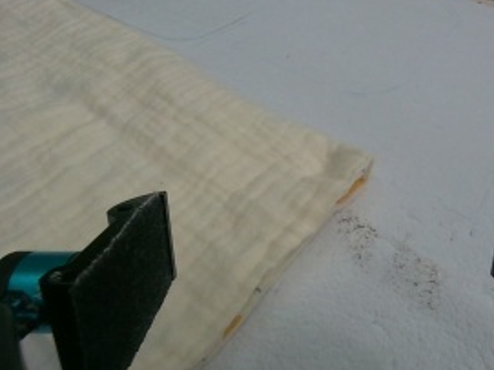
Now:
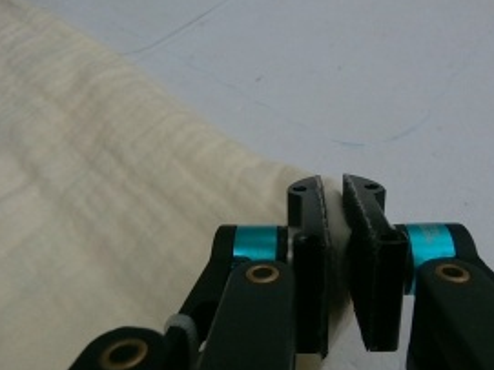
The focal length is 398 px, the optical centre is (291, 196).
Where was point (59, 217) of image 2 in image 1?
[126, 136]
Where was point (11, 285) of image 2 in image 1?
[96, 174]
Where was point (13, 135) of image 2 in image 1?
[83, 89]
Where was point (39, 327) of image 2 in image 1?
[120, 197]
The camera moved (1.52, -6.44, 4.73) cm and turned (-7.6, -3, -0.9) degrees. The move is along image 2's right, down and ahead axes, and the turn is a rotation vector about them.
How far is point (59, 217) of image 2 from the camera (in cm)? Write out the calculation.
In image 1: (126, 136)
Lens distortion: small
With the camera's turn undone = (126, 136) rotated by (7.6, 3, 0.9) degrees = (147, 80)
Shift in y = 80 - 217 = -137 px
Pixels from centre = 80 - 196 = -116 px
Depth = (focal length * move down - pixels from centre * move ahead) / shift = (398 * (-6.44) - (-116) * 4.73) / (-137) = (-2563.12 - (-548.68)) / (-137) = -2014.44 / (-137) = 14.7 cm
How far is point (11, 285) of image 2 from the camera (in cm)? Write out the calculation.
In image 1: (96, 174)
Lens distortion: small
With the camera's turn undone = (96, 174) rotated by (7.6, 3, 0.9) degrees = (119, 119)
Shift in y = 119 - 285 = -166 px
Pixels from centre = 119 - 196 = -77 px
Depth = (focal length * move down - pixels from centre * move ahead) / shift = (398 * (-6.44) - (-77) * 4.73) / (-166) = (-2563.12 - (-364.21)) / (-166) = -2198.91 / (-166) = 13.2 cm
